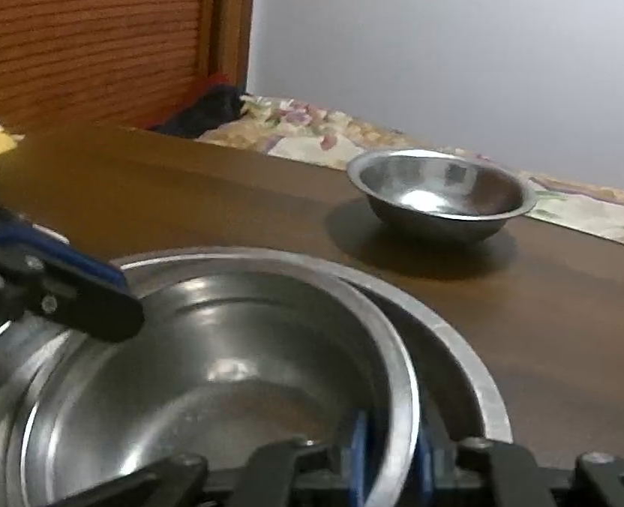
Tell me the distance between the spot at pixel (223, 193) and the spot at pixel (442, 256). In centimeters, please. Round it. A string stretched from the spot at pixel (223, 193) to the spot at pixel (442, 256) would measure 17 cm.
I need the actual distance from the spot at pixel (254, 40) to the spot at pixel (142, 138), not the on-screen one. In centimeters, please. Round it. Going straight from the spot at pixel (254, 40) to the spot at pixel (142, 138) covers 197 cm.
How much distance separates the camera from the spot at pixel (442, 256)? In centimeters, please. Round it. The range from the camera to the spot at pixel (442, 256) is 34 cm.
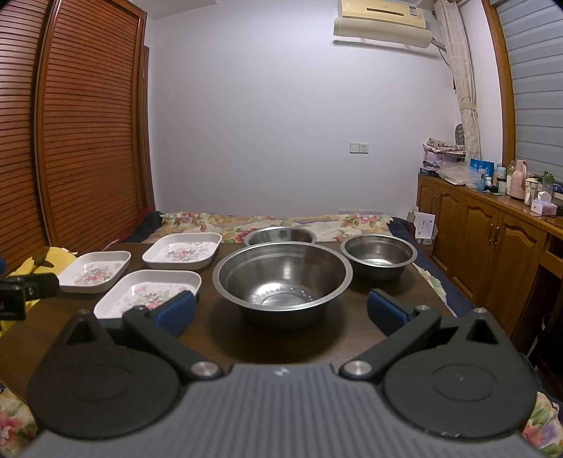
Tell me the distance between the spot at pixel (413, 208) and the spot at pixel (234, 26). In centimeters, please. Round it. A string stretched from the spot at pixel (413, 208) to the spot at pixel (234, 26) would measure 239 cm.
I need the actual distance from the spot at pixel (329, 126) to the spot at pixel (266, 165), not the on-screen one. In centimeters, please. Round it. Going straight from the spot at pixel (329, 126) to the spot at pixel (266, 165) covers 64 cm.
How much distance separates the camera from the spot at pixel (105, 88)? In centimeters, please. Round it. The range from the camera to the spot at pixel (105, 88) is 83 cm.
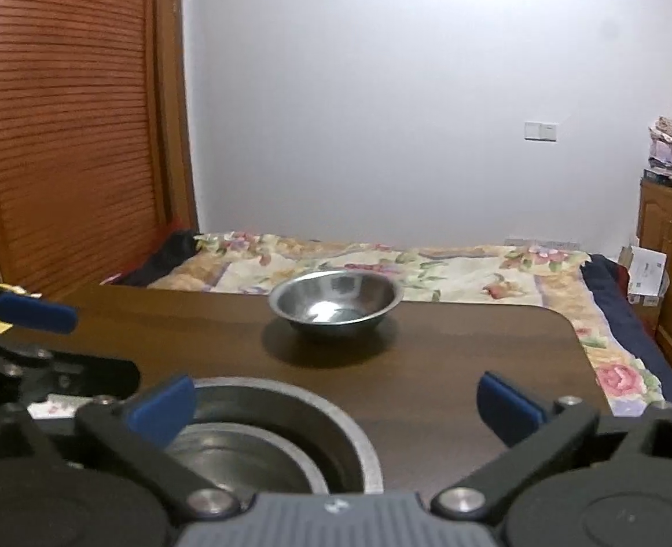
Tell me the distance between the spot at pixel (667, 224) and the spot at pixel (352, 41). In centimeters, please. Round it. A string stretched from the spot at pixel (667, 224) to the spot at pixel (352, 41) would measure 173 cm.
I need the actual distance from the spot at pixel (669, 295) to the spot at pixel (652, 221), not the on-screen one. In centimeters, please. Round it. Going straight from the spot at pixel (669, 295) to the spot at pixel (652, 221) covers 41 cm.
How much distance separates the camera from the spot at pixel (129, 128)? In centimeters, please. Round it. The range from the camera to the spot at pixel (129, 128) is 121 cm.
